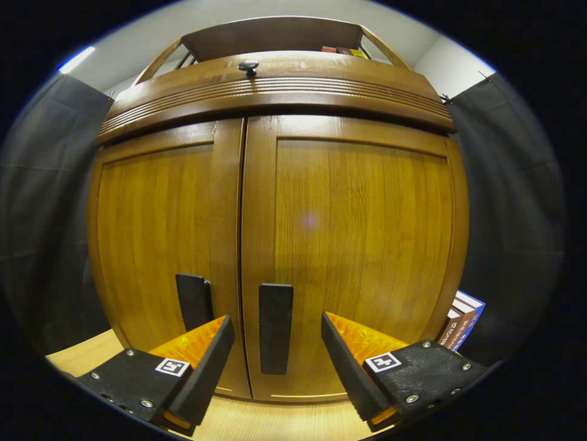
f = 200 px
[INFO] the surface at 354,353-to-shoe cabinet at 280,215 depth gap: 10cm
[INFO] the surface at 262,145 camera depth: 17cm
[INFO] the surface at 110,248 depth from viewpoint: 19cm
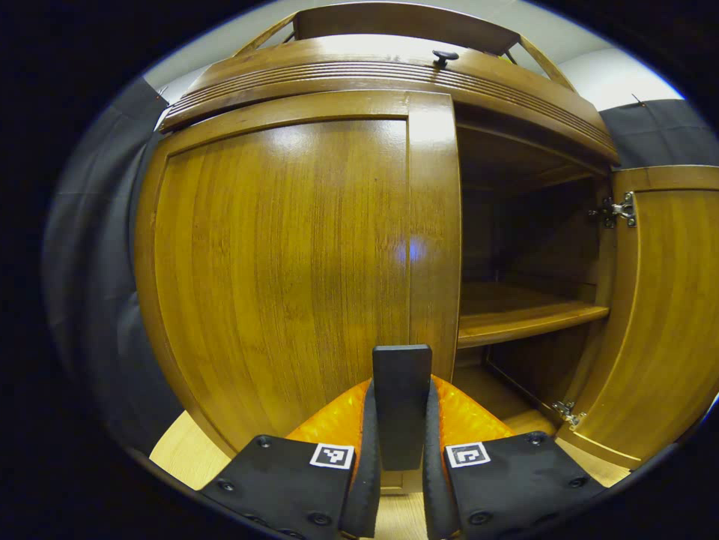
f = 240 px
[INFO] the surface at 358,337-to-surface at 496,217 depth gap: 33cm
[INFO] the shelf at 525,315 camera depth: 23cm
[INFO] the surface at 219,295 depth from viewpoint: 16cm
